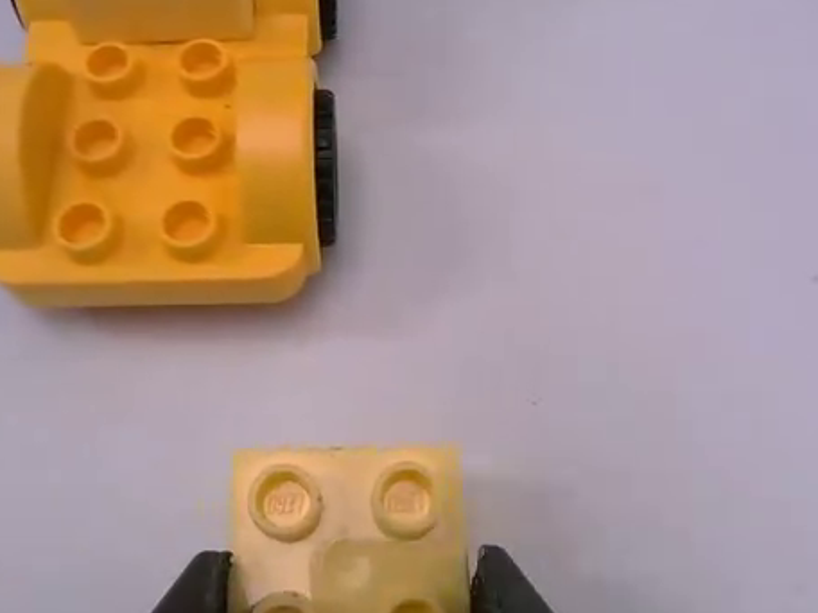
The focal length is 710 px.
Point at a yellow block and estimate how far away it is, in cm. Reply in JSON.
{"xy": [126, 174], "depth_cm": 11.3}
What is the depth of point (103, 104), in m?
0.12
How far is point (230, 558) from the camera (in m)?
0.09
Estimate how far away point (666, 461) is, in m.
0.12
